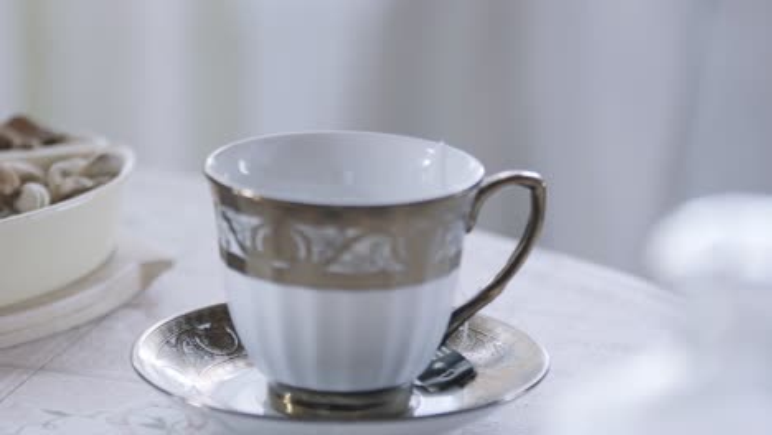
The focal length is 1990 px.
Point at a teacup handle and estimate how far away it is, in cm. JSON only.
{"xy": [518, 251], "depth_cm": 65.3}
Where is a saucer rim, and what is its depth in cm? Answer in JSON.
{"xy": [330, 420], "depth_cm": 59.3}
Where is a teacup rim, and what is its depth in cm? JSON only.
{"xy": [335, 205], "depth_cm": 59.3}
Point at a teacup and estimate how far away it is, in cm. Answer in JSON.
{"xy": [350, 257], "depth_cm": 59.9}
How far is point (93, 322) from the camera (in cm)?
74.5
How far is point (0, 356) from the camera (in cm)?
70.7
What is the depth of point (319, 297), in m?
0.60
